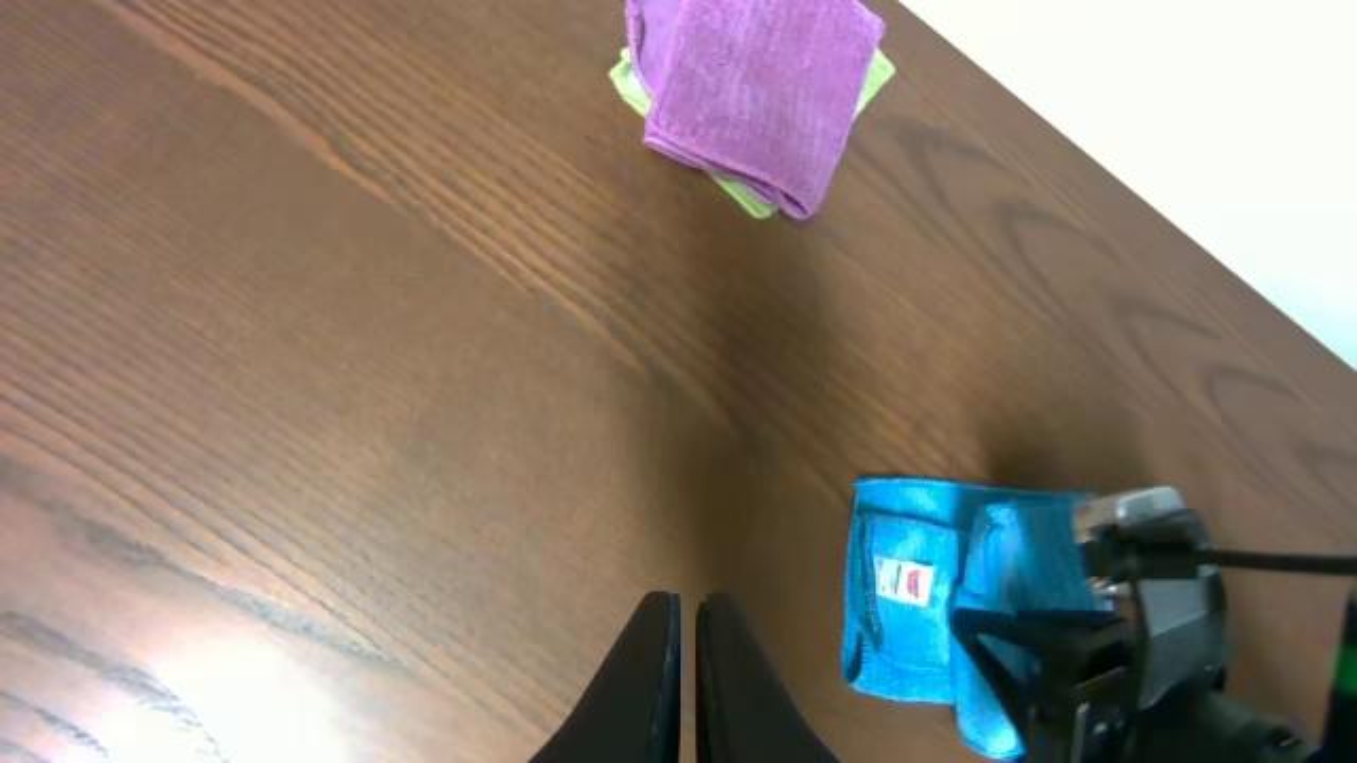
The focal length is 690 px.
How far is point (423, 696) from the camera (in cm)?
30.9
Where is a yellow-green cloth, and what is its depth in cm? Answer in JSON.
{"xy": [624, 77], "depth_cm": 41.2}
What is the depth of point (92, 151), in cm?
32.1
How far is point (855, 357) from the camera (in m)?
0.421
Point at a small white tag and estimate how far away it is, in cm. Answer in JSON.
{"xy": [902, 575], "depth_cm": 38.3}
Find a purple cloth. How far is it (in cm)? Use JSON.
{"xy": [751, 64], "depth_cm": 37.5}
